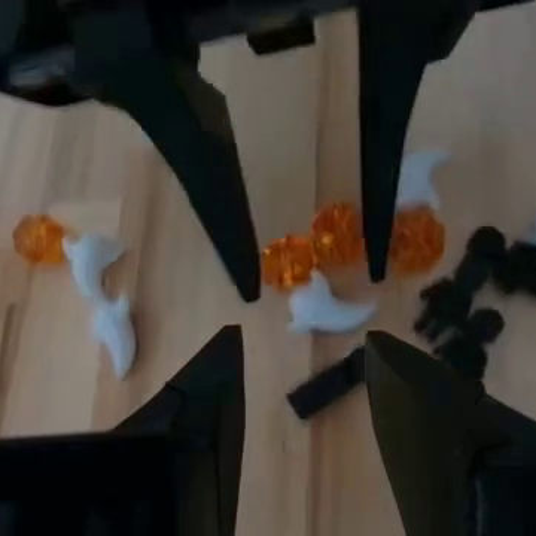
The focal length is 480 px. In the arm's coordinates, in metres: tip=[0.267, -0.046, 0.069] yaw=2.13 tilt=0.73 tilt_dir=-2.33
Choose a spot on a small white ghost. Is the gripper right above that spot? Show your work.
Small white ghost: at (322, 313)
Spot straight below the gripper: (357, 389)
Gap right in the image ≈ -0.011 m
Gap up in the image ≈ 0.027 m
Image right, in the arm's axes = (cos(yaw), sin(yaw)) = (cos(2.13), sin(2.13)) = (-0.531, 0.848)
Image up, in the arm's axes = (-sin(yaw), cos(yaw)) = (-0.848, -0.531)
Move = gap right · image right + gap up · image up = -0.011 · (-0.531, 0.848) + 0.027 · (-0.848, -0.531) = (-0.017, -0.024) m
Goal = tip + move = (0.267, -0.046) + (-0.017, -0.024) = (0.250, -0.070) m
Length of the move = √((-0.017)² + (-0.024)²) = 0.029 m
Lined up (within 0.02 m)? 0.029 ≥ 0.02, so no
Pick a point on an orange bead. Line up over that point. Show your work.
Orange bead: at (37, 233)
Spot straight below the gripper: (357, 389)
Gap right in the image ≈ -0.139 m
Gap up in the image ≈ 0.072 m
Image right, in the arm's axes = (cos(yaw), sin(yaw)) = (cos(2.13), sin(2.13)) = (-0.531, 0.848)
Image up, in the arm's axes = (-sin(yaw), cos(yaw)) = (-0.848, -0.531)
Move = gap right · image right + gap up · image up = -0.139 · (-0.531, 0.848) + 0.072 · (-0.848, -0.531) = (0.013, -0.156) m
Goal = tip + move = (0.267, -0.046) + (0.013, -0.156) = (0.280, -0.202) m
Length of the move = √(0.013² + (-0.156)²) = 0.157 m
Lined up before the move (within 0.02 m)? 0.157 ≥ 0.02, so no
